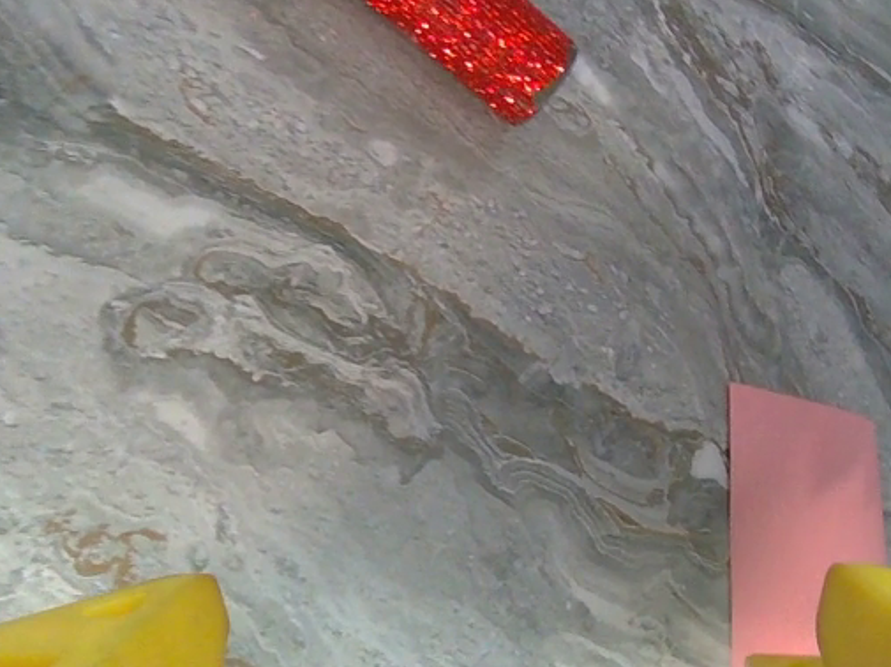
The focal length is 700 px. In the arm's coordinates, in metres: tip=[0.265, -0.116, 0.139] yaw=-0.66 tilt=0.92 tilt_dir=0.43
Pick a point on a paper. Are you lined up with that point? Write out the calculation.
Paper: pixel (800, 523)
Spot straight below the gripper: (288, 595)
Offset right in the image ≈ 0.219 m
Offset up in the image ≈ 0.029 m
Image right, in the arm's axes = (cos(yaw), sin(yaw)) = (cos(-0.66), sin(-0.66)) = (0.790, -0.613)
Image up, in the arm's axes = (-sin(yaw), cos(yaw)) = (0.613, 0.790)
Move = offset right · image right + offset up · image up = 0.219 · (0.790, -0.613) + 0.029 · (0.613, 0.790) = (0.191, -0.111) m
New position = tip + move = (0.265, -0.116) + (0.191, -0.111) = (0.456, -0.227) m
Distance to move = √(0.191² + (-0.111)²) = 0.221 m
Lined up (within 0.02 m)? 0.221 ≥ 0.02, so no
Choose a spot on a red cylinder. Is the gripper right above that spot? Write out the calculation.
Red cylinder: pixel (438, 2)
Spot straight below the gripper: (288, 595)
Offset right in the image ≈ 0.022 m
Offset up in the image ≈ 0.195 m
Image right, in the arm's axes = (cos(yaw), sin(yaw)) = (cos(-0.66), sin(-0.66)) = (0.790, -0.613)
Image up, in the arm's axes = (-sin(yaw), cos(yaw)) = (0.613, 0.790)
Move = offset right · image right + offset up · image up = 0.022 · (0.790, -0.613) + 0.195 · (0.613, 0.790) = (0.137, 0.141) m
New position = tip + move = (0.265, -0.116) + (0.137, 0.141) = (0.402, 0.025) m
Distance to move = √(0.137² + 0.141²) = 0.197 m
Lined up (within 0.02 m)? 0.197 ≥ 0.02, so no
